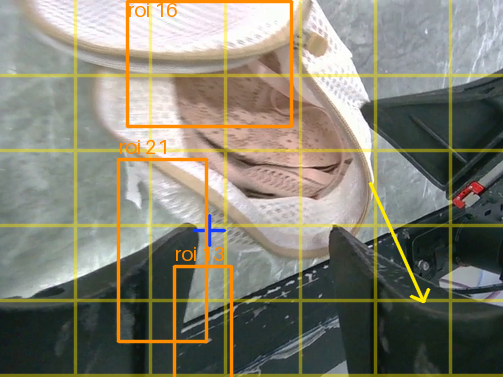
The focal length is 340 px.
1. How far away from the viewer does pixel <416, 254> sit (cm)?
38.7
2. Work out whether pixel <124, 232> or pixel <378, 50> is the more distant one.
pixel <378, 50>
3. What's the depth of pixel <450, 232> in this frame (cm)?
40.7
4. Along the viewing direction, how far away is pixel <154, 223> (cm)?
26.2
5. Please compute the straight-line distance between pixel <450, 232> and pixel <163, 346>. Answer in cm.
40.8
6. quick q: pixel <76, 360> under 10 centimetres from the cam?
yes
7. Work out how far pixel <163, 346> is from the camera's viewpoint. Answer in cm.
10.8
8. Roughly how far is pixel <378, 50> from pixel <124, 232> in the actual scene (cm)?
29.6
